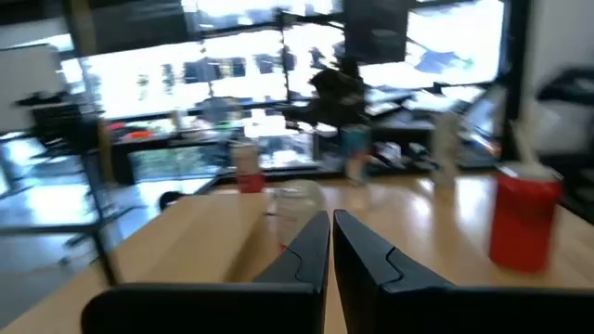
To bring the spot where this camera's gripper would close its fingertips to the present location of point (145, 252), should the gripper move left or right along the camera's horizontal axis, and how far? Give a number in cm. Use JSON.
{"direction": "left", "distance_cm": 22.2}

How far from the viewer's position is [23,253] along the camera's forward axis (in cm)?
232.0

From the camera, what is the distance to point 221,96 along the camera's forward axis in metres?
2.723

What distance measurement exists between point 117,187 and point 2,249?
94.9 centimetres

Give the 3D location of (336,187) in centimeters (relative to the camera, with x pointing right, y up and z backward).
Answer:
(8.6, -4.2, -70.5)

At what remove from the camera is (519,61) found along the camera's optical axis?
62.7cm

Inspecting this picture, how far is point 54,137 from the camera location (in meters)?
2.392

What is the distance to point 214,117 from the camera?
266.9cm

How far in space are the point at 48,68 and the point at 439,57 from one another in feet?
10.386

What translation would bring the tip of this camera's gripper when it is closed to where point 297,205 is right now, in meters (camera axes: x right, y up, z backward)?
(-0.013, -0.023, -0.244)

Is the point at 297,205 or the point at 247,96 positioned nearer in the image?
the point at 297,205

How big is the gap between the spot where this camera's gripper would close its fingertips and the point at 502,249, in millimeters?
352

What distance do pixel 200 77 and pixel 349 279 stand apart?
9.586 feet

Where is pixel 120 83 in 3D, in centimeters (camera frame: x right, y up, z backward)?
(-169.6, 82.2, -281.4)

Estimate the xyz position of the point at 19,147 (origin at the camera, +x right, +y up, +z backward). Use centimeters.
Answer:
(-269.1, 22.0, -285.0)

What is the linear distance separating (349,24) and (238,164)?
2.509ft

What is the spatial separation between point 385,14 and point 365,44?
0.482 feet

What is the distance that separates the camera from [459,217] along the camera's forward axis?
50.8 centimetres

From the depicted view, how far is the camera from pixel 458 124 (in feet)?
1.997

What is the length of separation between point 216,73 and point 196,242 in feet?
8.310

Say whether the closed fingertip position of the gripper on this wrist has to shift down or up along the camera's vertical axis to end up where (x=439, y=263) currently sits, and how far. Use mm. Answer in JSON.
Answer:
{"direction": "down", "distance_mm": 105}

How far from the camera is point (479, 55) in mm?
2292

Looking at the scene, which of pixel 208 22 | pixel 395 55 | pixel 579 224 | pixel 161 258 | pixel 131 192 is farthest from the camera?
pixel 131 192

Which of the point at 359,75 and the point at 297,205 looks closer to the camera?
the point at 297,205

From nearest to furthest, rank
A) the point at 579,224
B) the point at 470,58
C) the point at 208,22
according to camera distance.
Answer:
the point at 579,224 < the point at 470,58 < the point at 208,22

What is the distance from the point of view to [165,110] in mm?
2836

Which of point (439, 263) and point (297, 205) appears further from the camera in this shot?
point (439, 263)
